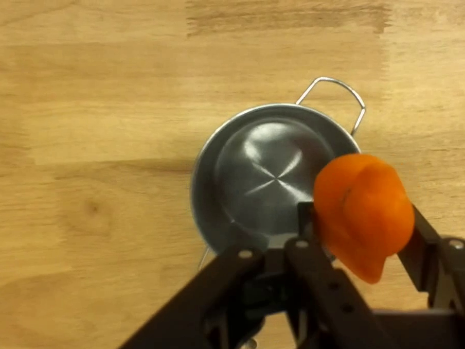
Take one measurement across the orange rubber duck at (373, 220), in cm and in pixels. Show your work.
Real size ~ 4.4 cm
Opposite edges: (317, 177), (405, 245)
Size in the image = sqrt((405 - 317)**2 + (245 - 177)**2) = 111 px
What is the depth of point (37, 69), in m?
0.245
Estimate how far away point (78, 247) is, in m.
0.267
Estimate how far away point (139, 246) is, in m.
0.270
